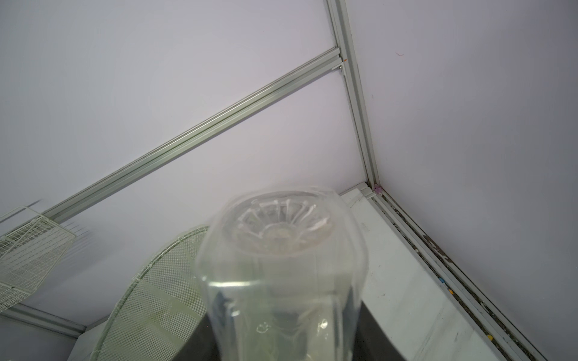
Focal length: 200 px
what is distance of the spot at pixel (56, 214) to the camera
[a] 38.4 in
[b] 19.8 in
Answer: b
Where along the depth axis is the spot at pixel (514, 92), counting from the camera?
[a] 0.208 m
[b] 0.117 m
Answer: a
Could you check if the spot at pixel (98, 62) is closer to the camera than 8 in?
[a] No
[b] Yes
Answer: a
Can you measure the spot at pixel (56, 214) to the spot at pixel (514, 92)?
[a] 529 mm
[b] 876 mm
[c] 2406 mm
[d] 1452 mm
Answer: b
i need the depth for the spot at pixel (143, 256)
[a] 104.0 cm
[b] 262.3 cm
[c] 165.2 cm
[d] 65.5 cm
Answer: d
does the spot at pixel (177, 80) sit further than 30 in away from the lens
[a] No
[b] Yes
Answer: a
